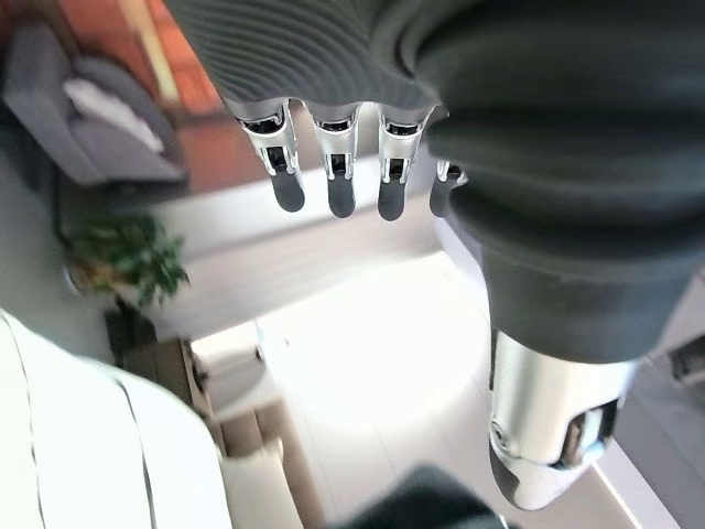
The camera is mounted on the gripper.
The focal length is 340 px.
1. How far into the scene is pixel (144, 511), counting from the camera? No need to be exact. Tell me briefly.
Its depth is about 869mm.
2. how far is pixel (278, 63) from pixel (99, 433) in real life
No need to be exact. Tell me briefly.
roughly 1039mm
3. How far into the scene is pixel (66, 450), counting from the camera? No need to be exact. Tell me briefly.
Around 681mm.
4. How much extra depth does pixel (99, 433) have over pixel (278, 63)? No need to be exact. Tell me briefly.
It's 746mm farther away.
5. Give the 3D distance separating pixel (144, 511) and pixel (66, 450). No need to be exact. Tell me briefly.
315mm or so.
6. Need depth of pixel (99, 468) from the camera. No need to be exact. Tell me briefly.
That's 763mm.
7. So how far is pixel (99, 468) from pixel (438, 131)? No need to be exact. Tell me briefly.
It's about 1018mm.
